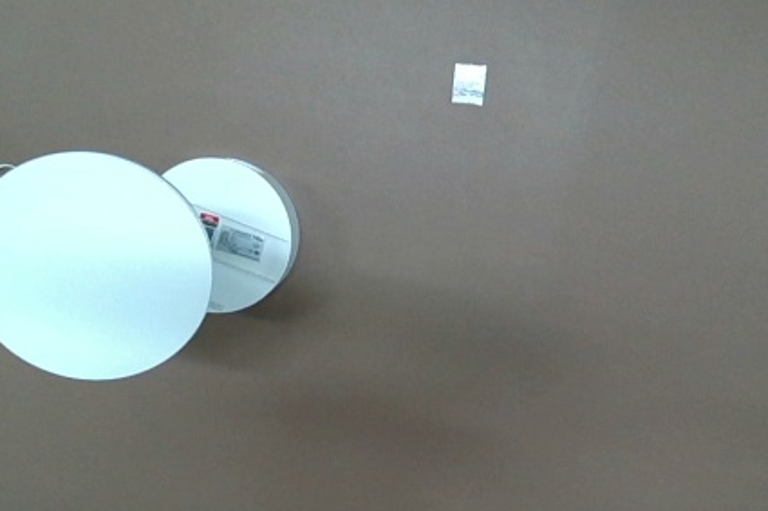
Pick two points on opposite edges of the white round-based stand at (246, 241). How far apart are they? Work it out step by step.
Actual size ≈ 10.7 cm
Edge pixels: (217, 158), (265, 294)
Apparent size = sqrt((265 - 217)^2 + (294 - 158)^2) = 144 px
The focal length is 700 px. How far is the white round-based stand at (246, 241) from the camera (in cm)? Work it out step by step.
Depth = focal length * actual size / apparent size = 700 * 10.7 / 144 = 52.0 cm
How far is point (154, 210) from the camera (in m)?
0.342
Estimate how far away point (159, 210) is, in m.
0.342
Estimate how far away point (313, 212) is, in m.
0.553
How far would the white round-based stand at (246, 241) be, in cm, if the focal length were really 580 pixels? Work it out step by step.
Depth = focal length * actual size / apparent size = 580 * 10.7 / 144 = 43.1 cm
